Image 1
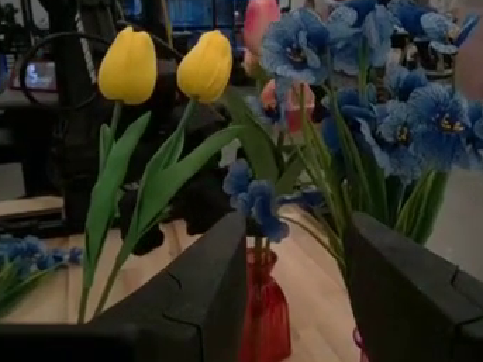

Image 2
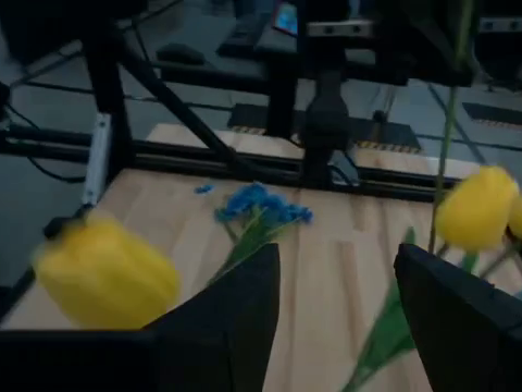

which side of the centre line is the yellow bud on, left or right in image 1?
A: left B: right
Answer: A
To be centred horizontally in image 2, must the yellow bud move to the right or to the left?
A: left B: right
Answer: A
